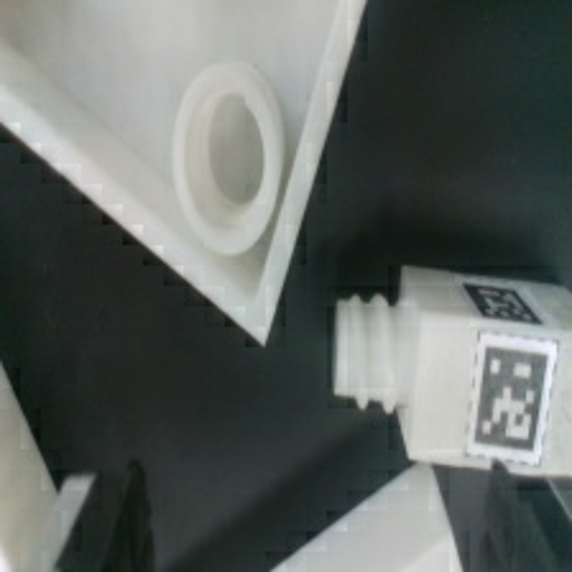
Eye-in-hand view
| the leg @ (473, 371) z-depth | 0.13 metres |
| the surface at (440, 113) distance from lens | 0.15 metres |
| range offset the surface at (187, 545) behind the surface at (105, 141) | 0.03 metres |
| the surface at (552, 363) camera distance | 0.13 metres |
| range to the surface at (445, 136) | 0.15 metres |
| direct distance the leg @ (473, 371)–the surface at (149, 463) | 0.13 metres |
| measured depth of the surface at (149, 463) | 0.17 metres |
